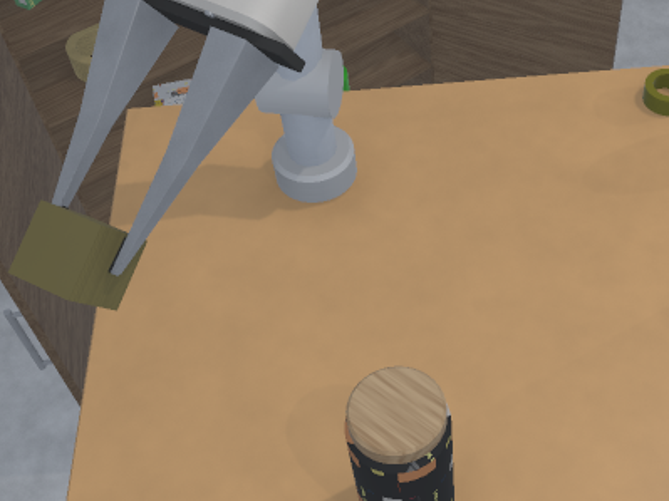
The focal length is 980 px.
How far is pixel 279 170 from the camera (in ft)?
2.902

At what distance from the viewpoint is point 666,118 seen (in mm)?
918

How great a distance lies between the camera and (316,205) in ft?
2.943

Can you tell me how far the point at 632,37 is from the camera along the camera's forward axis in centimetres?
239.4

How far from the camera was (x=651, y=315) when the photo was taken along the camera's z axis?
2.568 feet

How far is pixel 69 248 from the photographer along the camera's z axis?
1.519ft

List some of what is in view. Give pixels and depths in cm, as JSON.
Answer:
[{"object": "cube", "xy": [72, 257], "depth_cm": 46.1}, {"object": "jar", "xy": [401, 454], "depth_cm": 58.3}]

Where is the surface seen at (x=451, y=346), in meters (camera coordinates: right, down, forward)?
(0.094, 0.077, 0.788)

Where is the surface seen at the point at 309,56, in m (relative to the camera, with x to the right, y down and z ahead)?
(-0.020, -0.155, 0.789)

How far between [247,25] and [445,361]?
40.1 cm

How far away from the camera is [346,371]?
78.5 cm

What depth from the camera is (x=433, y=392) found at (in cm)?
60.4
